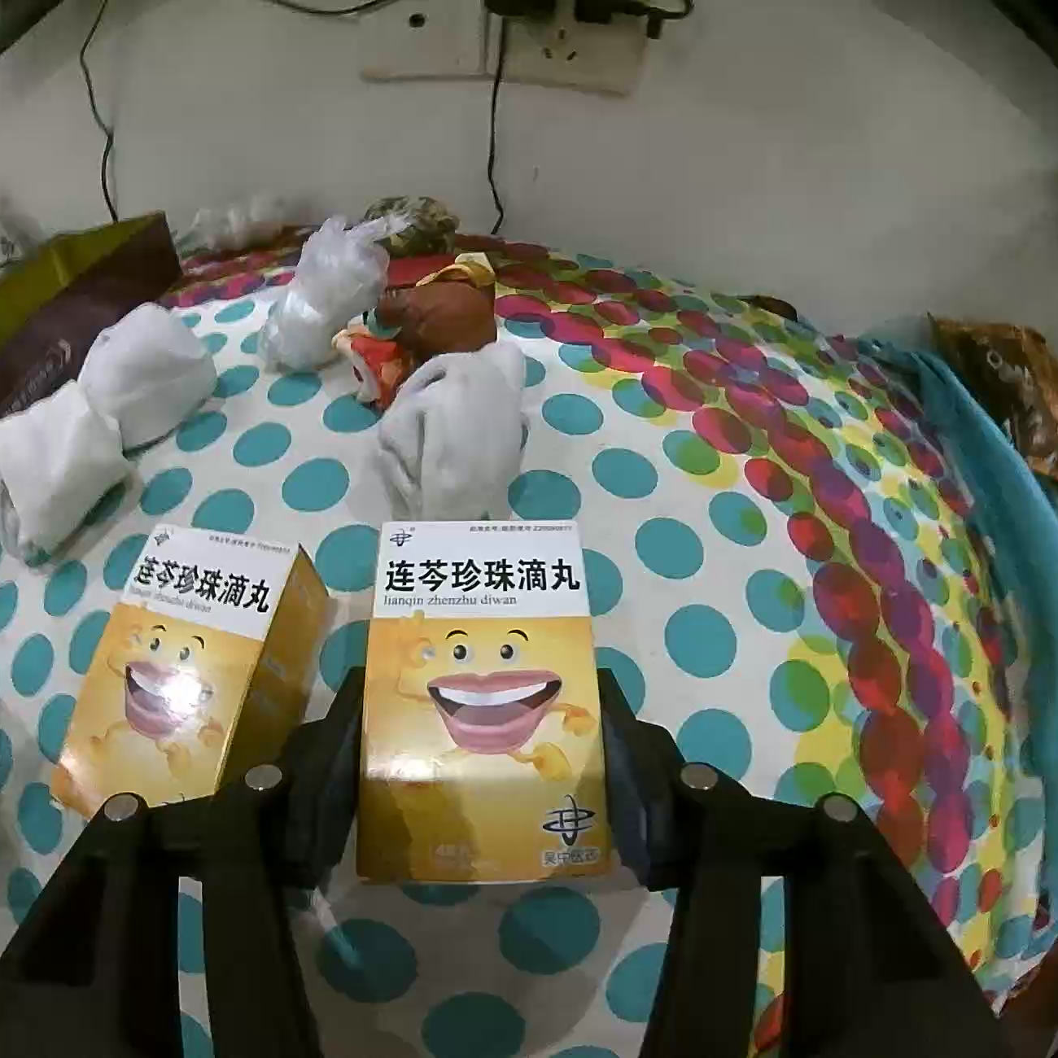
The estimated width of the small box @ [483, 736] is 4.9 cm.
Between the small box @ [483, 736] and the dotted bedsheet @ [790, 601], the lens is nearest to the small box.
